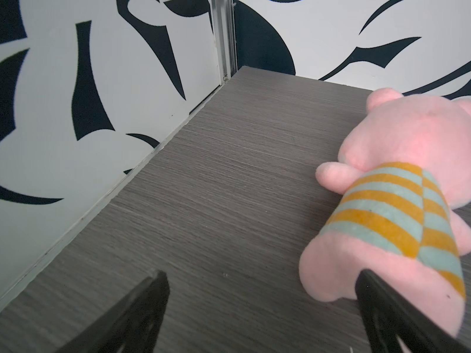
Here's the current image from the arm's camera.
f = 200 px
Prompt: Which direction and how far sideways to align the fingertips with the pink plush toy located at x=414, y=183?
Response: right: 10.2 centimetres

Prompt: How far vertically does the pink plush toy located at x=414, y=183 sit from the gripper's forward line, in the gripper's own frame?
Response: up: 2.4 centimetres

Prompt: What's the along-axis gap between the gripper tips and the pink plush toy located at x=414, y=183?
Response: 4.8 centimetres

